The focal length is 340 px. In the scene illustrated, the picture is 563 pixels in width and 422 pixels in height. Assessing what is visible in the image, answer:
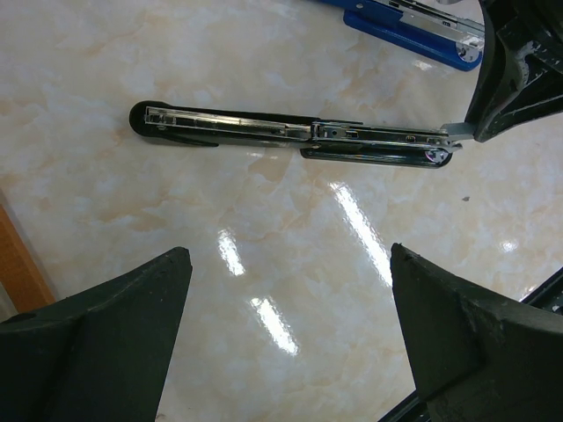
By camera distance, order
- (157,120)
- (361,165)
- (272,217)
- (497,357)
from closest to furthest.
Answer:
(497,357)
(157,120)
(272,217)
(361,165)

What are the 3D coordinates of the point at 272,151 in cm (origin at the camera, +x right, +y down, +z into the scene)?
(-1.2, -5.2, 29.9)

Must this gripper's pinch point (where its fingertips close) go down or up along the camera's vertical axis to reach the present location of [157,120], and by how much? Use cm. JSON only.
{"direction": "up", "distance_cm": 8.7}

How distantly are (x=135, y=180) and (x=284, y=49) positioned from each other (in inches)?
6.87

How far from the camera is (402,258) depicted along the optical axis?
5.10 inches

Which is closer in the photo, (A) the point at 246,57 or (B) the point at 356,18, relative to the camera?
(A) the point at 246,57

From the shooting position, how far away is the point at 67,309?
8.2cm

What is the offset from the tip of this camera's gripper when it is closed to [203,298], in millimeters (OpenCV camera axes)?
(-67, 51, 126)

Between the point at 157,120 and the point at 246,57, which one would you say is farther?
the point at 246,57

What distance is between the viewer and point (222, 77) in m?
0.295

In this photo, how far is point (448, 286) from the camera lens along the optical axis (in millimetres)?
96

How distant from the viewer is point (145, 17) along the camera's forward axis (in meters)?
0.284

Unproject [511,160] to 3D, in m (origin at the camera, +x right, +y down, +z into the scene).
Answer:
(0.239, -0.054, 0.360)

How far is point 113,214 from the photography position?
0.870ft

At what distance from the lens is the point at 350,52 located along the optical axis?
1.071ft

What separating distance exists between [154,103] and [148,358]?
21.4cm

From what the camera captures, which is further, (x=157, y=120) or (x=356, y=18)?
(x=356, y=18)

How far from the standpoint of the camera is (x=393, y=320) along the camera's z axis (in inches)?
12.29

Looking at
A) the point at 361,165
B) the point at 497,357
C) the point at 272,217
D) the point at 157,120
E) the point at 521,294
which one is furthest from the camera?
the point at 521,294

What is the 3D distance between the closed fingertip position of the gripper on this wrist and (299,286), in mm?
153

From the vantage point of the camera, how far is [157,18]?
11.28 inches

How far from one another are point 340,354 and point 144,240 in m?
0.191

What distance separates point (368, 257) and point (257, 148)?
13.9 centimetres

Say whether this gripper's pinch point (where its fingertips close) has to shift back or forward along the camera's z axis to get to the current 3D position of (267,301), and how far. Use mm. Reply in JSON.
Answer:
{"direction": "forward", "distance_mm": 138}

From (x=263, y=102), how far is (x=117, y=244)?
169 mm

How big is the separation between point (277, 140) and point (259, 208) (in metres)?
0.059

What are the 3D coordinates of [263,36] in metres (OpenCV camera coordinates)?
(-0.020, -0.158, 0.307)
